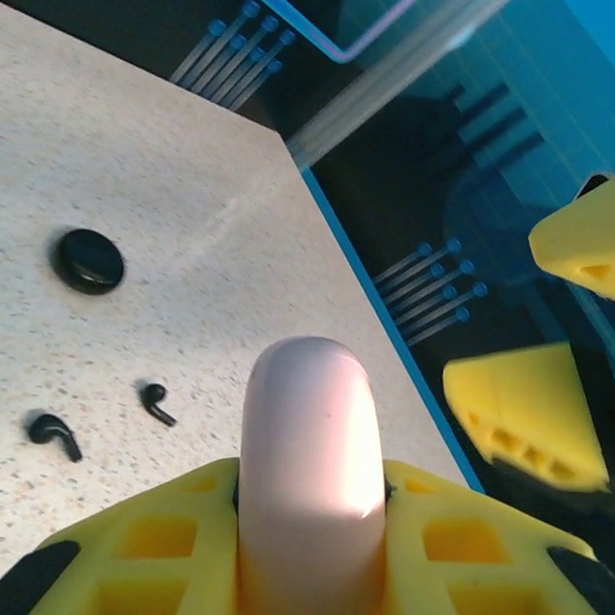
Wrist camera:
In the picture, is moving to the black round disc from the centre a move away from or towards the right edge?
away from

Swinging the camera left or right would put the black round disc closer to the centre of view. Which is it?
left

